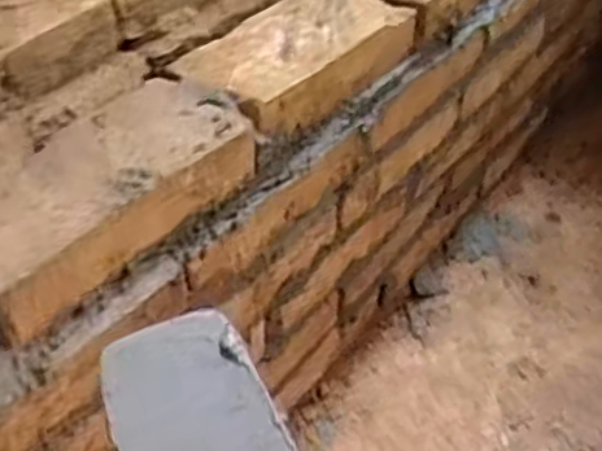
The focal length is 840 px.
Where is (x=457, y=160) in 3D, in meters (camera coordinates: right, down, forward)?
(0.195, -0.082, 1.047)

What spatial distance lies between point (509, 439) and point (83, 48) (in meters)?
0.605

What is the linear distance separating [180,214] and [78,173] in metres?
0.078

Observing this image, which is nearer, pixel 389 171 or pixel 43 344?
pixel 43 344

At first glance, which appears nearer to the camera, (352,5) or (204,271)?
(204,271)

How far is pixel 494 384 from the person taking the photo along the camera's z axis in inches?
38.50

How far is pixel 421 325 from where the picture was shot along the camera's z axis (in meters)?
1.046

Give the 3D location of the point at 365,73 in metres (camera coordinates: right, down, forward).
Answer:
(0.059, -0.139, 0.762)

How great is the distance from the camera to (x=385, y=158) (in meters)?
0.868

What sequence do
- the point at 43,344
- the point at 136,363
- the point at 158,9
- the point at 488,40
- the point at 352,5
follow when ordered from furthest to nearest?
the point at 488,40
the point at 352,5
the point at 158,9
the point at 43,344
the point at 136,363

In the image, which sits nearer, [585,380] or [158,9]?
[158,9]

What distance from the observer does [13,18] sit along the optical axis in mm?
623

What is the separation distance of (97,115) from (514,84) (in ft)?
2.228

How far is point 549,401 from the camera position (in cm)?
96.4

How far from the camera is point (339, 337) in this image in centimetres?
96.0

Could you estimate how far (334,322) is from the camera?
92.6cm

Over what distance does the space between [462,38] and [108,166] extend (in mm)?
470

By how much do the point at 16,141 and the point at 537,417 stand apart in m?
0.635

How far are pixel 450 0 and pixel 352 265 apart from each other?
0.972 ft

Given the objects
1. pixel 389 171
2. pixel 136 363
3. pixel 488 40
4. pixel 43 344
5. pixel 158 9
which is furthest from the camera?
pixel 488 40

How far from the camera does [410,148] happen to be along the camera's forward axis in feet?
2.988

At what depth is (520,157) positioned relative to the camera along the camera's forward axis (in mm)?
1329

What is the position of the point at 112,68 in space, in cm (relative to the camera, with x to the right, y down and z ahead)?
(-15.4, -12.9, 68.5)
